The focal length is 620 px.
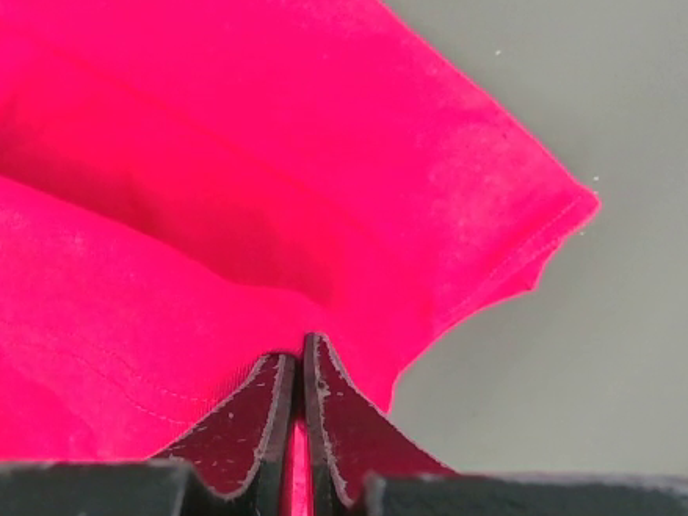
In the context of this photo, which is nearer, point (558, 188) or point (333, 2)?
point (333, 2)

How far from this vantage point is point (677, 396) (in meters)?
0.329

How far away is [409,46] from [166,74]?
0.095 metres

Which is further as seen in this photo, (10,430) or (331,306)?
(331,306)

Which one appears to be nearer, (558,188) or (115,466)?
(115,466)

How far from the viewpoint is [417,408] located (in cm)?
28.0

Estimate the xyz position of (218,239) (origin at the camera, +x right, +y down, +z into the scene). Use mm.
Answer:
(-49, -7, 236)

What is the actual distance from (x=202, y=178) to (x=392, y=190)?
0.249 ft

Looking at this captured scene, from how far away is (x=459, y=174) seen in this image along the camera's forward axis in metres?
0.256

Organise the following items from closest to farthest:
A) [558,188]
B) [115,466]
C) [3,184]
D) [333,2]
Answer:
1. [115,466]
2. [3,184]
3. [333,2]
4. [558,188]

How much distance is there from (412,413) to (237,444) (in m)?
0.208

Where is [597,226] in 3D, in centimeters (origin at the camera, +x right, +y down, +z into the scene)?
(11.9, -1.5, 29.3)

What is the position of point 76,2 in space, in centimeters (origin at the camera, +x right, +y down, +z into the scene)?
(-9.1, -8.7, 20.4)

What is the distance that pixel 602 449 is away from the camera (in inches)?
12.58

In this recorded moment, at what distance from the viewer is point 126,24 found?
211 millimetres

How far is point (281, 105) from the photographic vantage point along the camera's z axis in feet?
0.767

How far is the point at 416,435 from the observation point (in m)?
0.282

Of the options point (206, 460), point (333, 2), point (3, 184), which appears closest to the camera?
point (206, 460)

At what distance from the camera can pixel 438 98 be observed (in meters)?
0.250

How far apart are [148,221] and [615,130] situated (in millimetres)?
210

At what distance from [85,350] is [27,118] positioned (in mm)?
83

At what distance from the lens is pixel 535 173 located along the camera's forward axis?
0.851 feet

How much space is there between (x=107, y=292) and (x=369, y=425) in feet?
0.473
